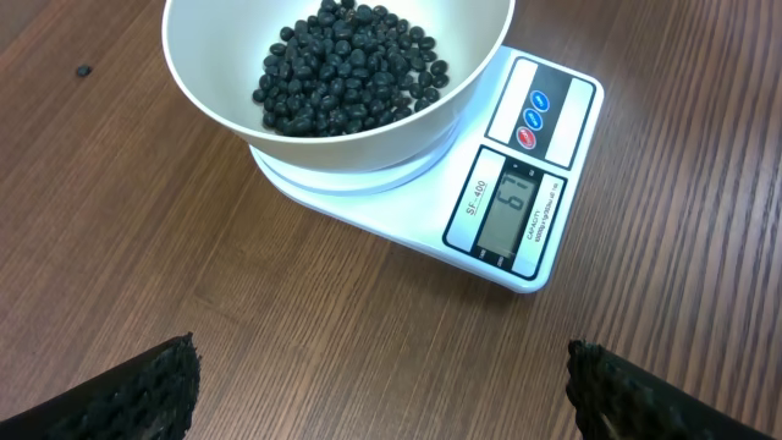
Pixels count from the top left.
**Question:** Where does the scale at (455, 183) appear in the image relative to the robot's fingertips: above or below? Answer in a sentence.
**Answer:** In the image, the scale at (455, 183) is above the robot's fingertips.

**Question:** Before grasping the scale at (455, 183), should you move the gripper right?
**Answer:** yes

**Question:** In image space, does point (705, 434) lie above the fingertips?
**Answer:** No.

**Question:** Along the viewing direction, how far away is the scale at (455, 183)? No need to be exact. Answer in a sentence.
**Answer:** I'd estimate 9 in.

